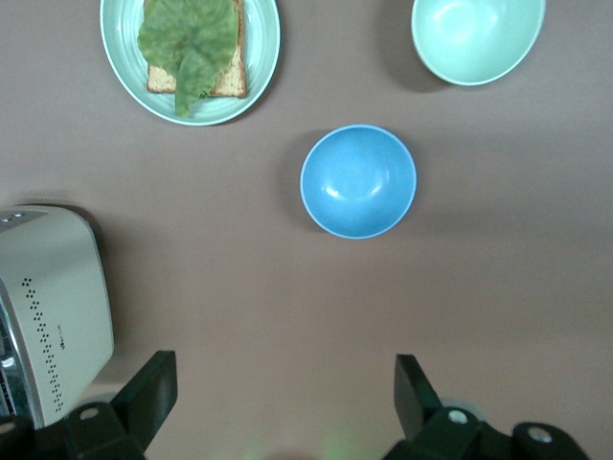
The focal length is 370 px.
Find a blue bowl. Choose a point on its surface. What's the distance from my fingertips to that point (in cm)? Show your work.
Where the fingertips would meet: pixel (286, 374), depth: about 16.4 cm
Blue bowl: pixel (358, 180), depth: about 47.5 cm
Forward = object depth - fingertip depth = 47.5 - 16.4 = 31.1 cm
Right of the fingertips: about 7.3 cm
Down from the fingertips: about -13.1 cm
Distance = sqrt(forward^2 + right^2 + down^2) = sqrt(31.1^2 + 7.3^2 + (-13.1)^2) = 34.5 cm
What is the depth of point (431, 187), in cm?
49.2
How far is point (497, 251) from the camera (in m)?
0.518
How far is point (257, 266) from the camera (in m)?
0.525
